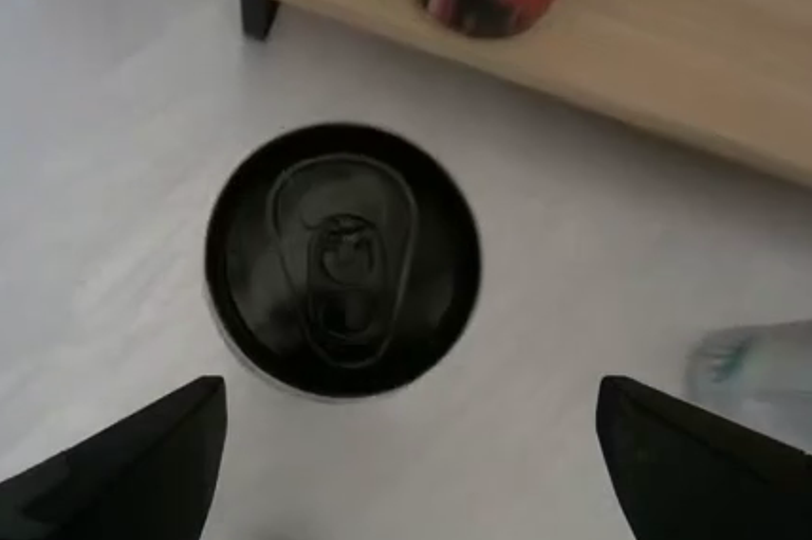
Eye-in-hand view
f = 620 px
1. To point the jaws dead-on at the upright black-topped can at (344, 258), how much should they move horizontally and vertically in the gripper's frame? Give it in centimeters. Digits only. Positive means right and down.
(-1.1, -2.2)
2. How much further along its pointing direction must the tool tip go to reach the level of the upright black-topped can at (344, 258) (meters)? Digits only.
0.014
